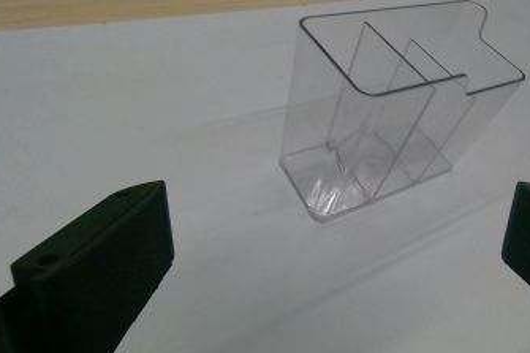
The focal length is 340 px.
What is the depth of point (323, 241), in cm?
20.9
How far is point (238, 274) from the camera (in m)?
0.188
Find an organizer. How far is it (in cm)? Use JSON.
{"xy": [429, 91], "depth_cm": 15.4}
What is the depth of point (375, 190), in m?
0.220
